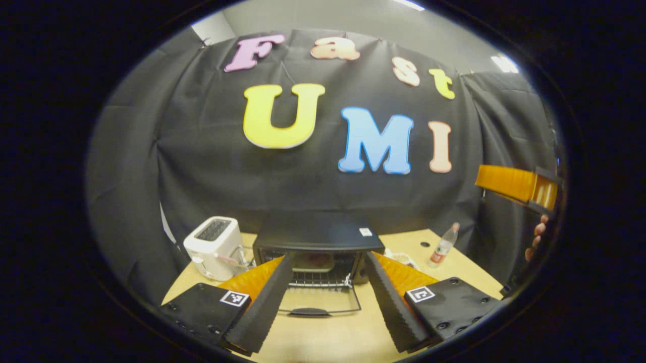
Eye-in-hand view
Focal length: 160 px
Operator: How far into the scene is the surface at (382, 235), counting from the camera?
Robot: 30.5 inches
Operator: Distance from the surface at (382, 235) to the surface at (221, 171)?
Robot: 34.0 inches
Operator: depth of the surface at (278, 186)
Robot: 26.0 inches
